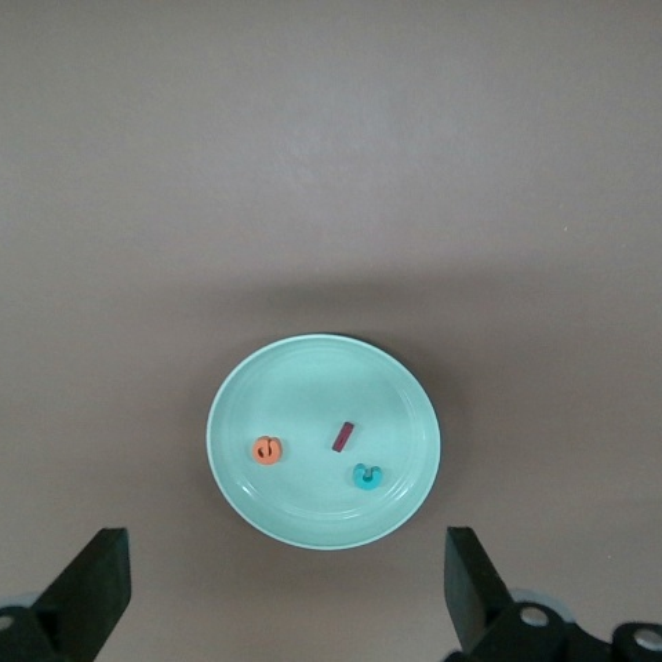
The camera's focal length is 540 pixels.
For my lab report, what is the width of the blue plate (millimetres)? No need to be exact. 196mm
